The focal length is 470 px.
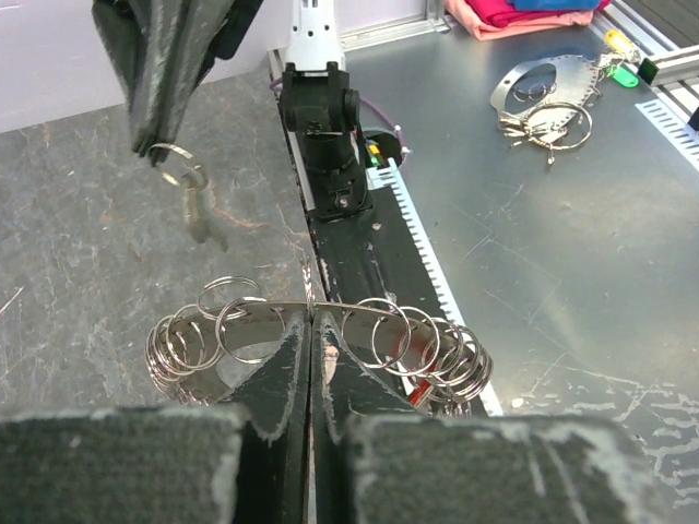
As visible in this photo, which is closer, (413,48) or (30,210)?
(30,210)

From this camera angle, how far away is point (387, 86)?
732 millimetres

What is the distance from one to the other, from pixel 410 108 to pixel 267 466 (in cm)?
70.3

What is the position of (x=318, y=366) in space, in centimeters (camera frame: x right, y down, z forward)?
(-0.7, 2.3, 10.2)

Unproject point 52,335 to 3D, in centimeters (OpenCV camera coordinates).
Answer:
(-34.4, 8.6, 52.1)

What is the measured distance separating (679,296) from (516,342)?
0.17 meters

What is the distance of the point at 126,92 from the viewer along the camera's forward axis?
6.39 inches

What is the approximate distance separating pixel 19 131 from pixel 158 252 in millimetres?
413

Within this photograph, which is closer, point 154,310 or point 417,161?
point 154,310

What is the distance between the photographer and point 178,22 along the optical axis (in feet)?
0.48

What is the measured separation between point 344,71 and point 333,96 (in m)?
0.03

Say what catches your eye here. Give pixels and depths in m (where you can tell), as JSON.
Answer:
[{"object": "band", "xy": [218, 328]}, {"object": "metal bench", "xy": [546, 104], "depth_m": 0.657}, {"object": "red tag", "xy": [417, 393]}, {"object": "key", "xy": [199, 213]}]

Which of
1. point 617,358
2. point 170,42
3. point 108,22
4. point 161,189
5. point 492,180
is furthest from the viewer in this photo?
point 161,189

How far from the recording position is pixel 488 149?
0.64m

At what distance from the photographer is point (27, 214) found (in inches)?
25.08

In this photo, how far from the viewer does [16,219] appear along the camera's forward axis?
63.1 cm

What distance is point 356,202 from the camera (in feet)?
1.92

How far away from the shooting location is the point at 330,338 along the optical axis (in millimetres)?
121
